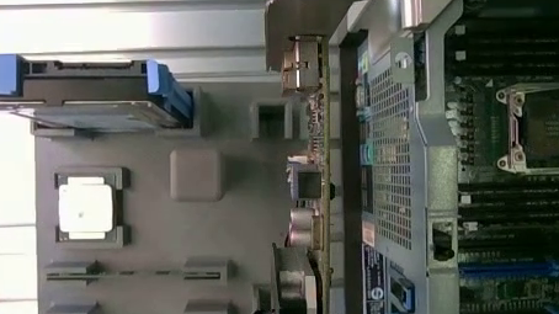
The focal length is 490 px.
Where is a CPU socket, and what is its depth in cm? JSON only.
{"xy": [557, 124], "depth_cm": 40.0}
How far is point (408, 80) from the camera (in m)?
0.261
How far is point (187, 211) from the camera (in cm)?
40.7
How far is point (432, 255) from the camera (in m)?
0.249
